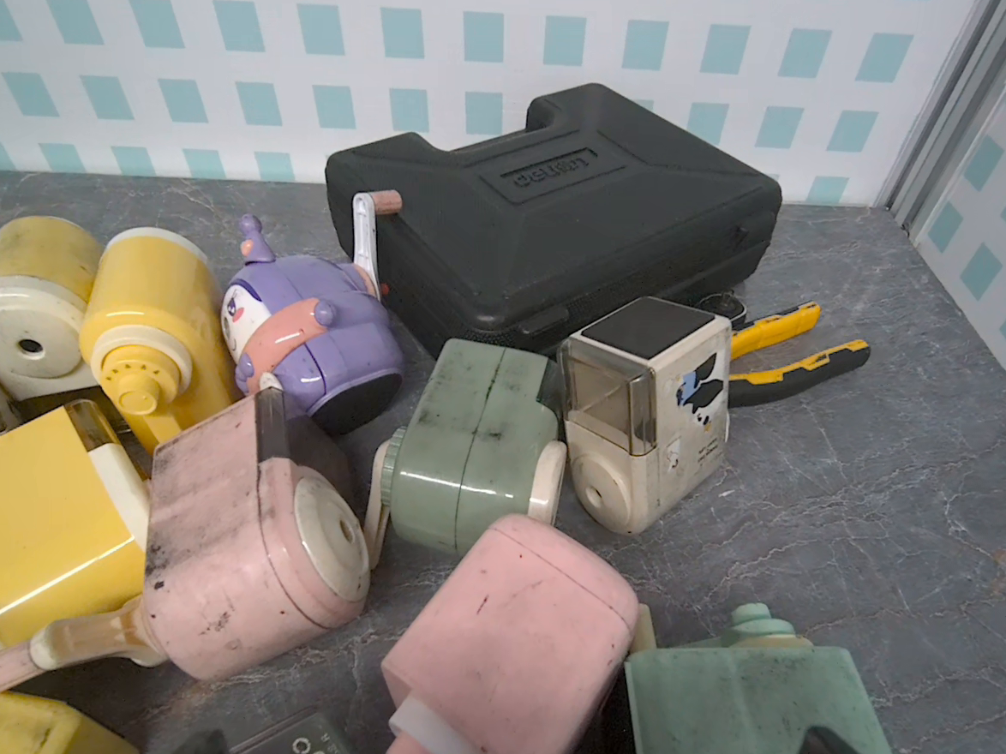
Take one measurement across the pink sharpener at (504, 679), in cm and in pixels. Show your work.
Real size ~ 5.4 cm
Opposite edges: (411, 626), (586, 726)
Size in pixels = sqrt((586 - 411)**2 + (726 - 626)**2) = 202 px
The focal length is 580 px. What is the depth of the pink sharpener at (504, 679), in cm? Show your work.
Depth = focal length * real size / size in pixels = 580 * 5.4 / 202 = 15.5 cm
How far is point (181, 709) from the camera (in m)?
0.220
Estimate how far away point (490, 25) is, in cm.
43.3
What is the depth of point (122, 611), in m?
0.203
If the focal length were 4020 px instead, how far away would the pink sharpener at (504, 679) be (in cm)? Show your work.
Depth = focal length * real size / size in pixels = 4020 * 5.4 / 202 = 107.5 cm
